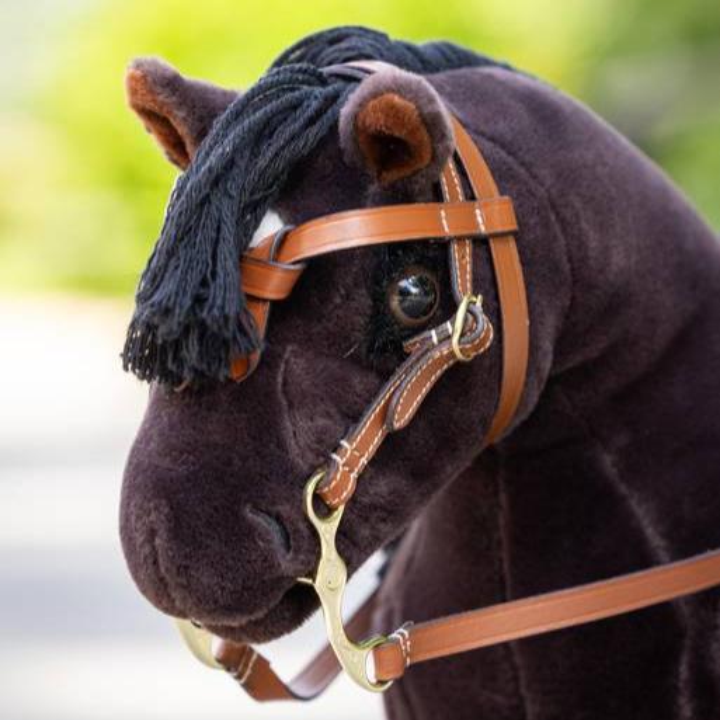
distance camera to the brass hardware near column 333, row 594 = 70.0 cm
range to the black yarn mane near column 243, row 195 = 69.0 cm
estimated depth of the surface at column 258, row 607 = 69.3 cm
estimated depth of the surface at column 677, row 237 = 77.9 cm
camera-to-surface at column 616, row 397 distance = 77.4 cm
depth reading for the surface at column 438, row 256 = 71.2 cm
